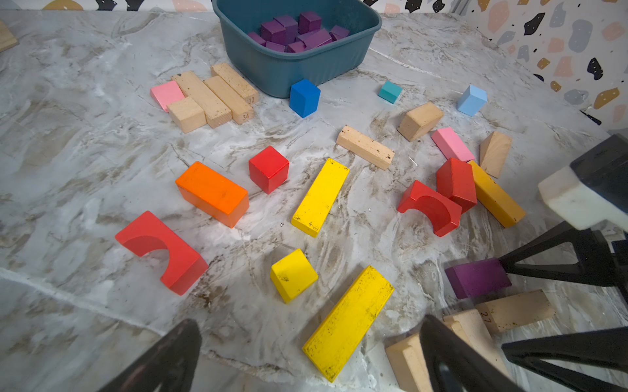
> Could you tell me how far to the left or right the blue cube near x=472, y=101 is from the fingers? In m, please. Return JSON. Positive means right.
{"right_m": 0.269}
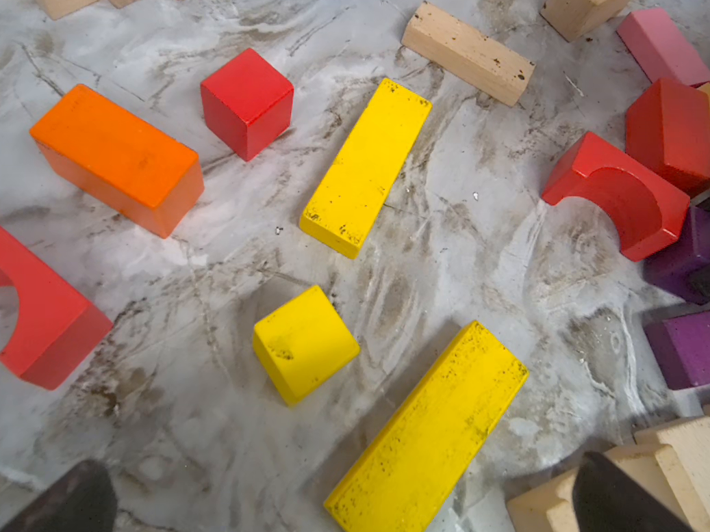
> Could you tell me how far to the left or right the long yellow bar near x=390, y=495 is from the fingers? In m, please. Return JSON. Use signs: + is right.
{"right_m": 0.016}
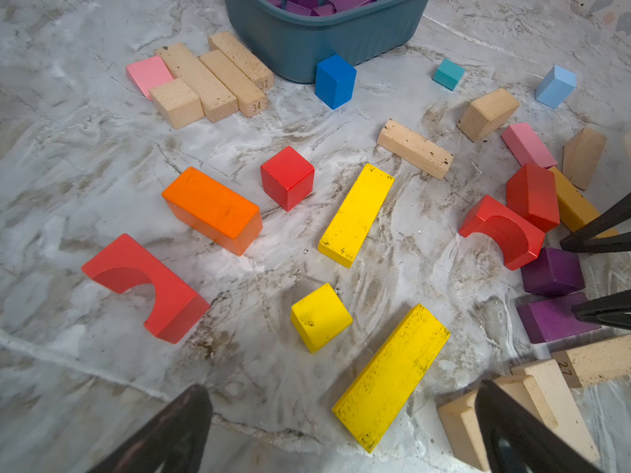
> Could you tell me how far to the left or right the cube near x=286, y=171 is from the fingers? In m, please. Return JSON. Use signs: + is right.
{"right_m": -0.042}
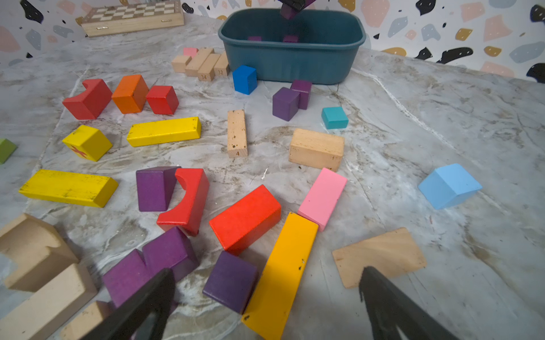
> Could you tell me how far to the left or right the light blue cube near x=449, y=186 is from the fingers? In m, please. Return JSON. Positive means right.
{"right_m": 0.169}
